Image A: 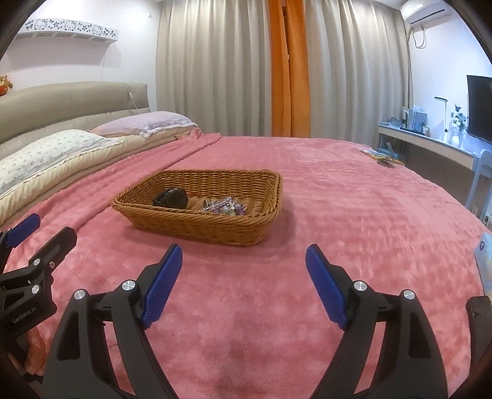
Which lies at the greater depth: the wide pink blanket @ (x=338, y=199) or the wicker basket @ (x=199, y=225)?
wide pink blanket
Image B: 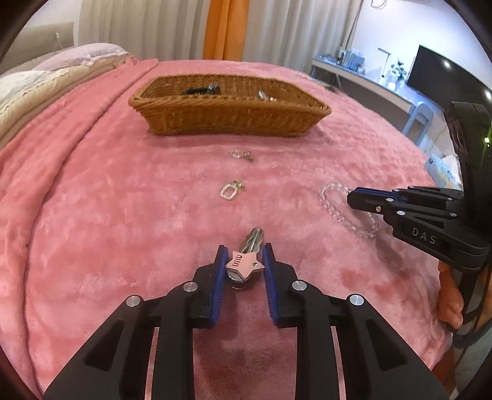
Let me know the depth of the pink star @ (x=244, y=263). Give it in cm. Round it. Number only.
11
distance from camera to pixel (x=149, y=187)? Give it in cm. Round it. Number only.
16
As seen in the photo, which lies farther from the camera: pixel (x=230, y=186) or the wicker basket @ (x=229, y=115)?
wicker basket @ (x=229, y=115)
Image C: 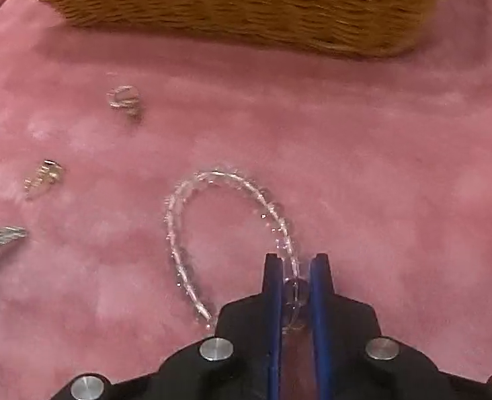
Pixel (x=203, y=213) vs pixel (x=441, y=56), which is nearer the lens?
pixel (x=203, y=213)
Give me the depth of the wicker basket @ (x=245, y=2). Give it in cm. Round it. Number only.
17
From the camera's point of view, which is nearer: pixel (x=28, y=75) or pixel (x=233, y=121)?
pixel (x=233, y=121)
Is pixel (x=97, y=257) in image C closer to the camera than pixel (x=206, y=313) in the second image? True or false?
False
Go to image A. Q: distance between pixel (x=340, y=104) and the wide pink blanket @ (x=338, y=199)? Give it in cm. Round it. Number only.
185
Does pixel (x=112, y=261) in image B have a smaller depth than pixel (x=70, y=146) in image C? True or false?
True
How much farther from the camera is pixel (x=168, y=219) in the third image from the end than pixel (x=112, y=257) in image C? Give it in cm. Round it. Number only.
9
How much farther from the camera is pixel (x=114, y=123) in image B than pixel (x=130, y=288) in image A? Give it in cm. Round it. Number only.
18
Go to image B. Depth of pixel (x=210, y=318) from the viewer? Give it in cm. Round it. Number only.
6
